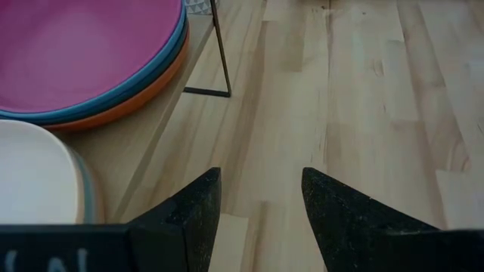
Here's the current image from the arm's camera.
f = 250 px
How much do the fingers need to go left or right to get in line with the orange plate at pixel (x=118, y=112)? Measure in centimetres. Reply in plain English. With respect to the gripper tips, the lateral displacement of the orange plate at pixel (x=118, y=112) is 10.9 centimetres to the left.
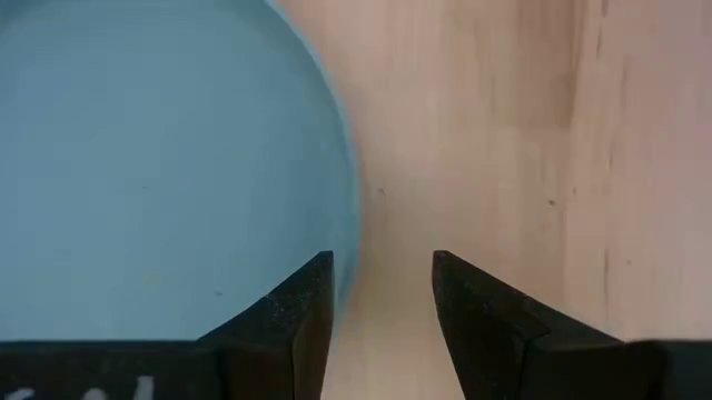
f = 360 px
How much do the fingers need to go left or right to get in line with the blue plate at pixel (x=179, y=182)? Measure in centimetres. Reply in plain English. With respect to the gripper tips, the lateral displacement of the blue plate at pixel (x=179, y=182) is 7.8 centimetres to the left.
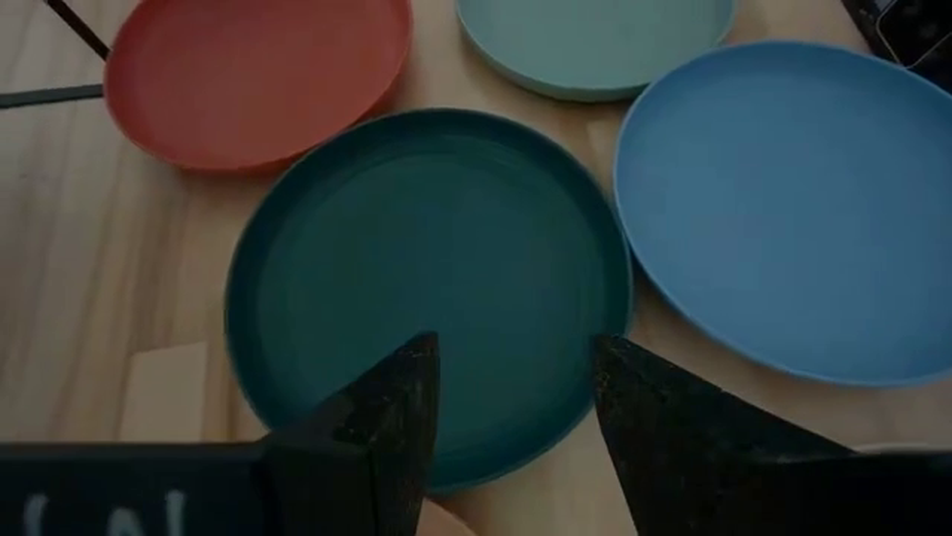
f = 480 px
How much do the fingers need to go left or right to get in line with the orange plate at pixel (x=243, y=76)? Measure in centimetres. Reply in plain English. With respect to the gripper tips, the lateral displacement of the orange plate at pixel (x=243, y=76) is 17.4 centimetres to the left.
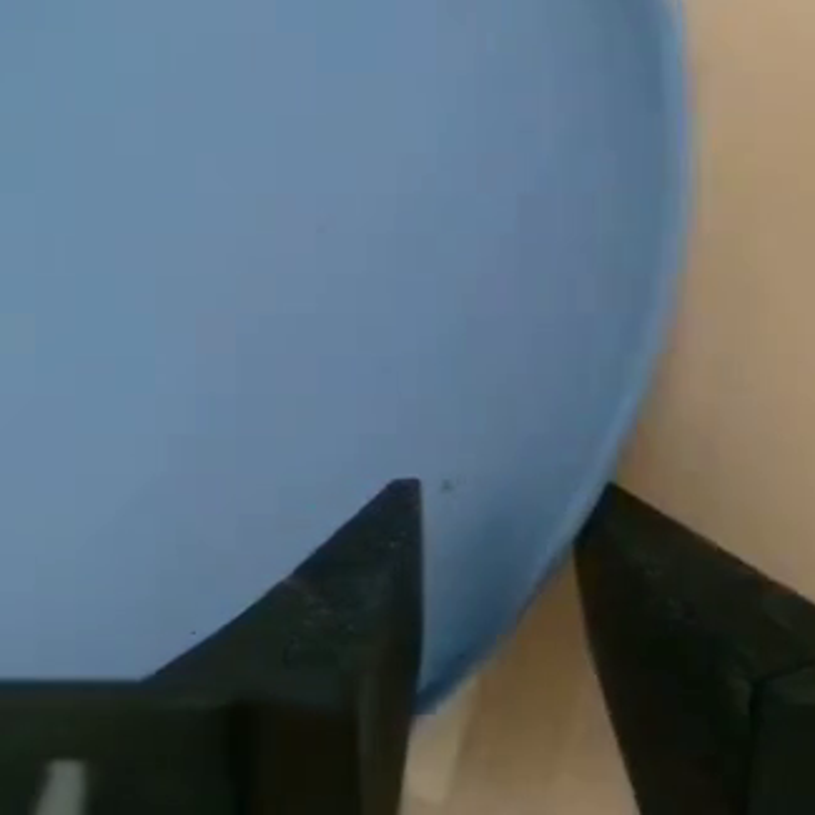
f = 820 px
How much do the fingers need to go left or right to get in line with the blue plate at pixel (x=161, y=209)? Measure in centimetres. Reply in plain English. With respect to the gripper tips, the lateral displacement of the blue plate at pixel (x=161, y=209) is 6.2 centimetres to the left.
